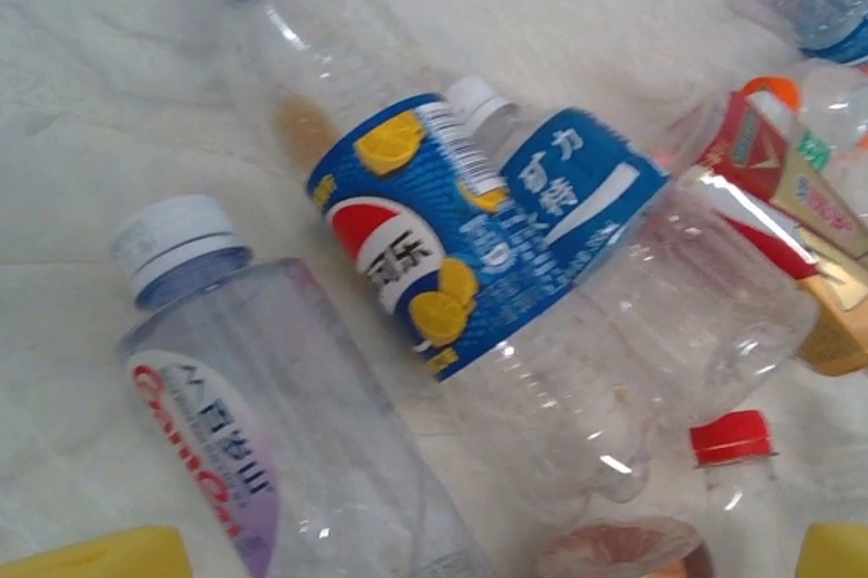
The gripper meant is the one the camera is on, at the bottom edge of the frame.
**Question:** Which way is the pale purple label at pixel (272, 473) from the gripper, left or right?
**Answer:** Left

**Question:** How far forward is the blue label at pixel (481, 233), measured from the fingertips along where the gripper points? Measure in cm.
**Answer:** 10.7cm

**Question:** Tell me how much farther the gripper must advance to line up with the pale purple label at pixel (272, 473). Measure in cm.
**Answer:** 4.8cm

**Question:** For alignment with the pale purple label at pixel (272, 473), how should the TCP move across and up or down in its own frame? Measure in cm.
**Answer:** Left 5.2cm, then down 2.3cm

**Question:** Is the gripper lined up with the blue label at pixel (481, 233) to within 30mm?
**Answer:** Yes

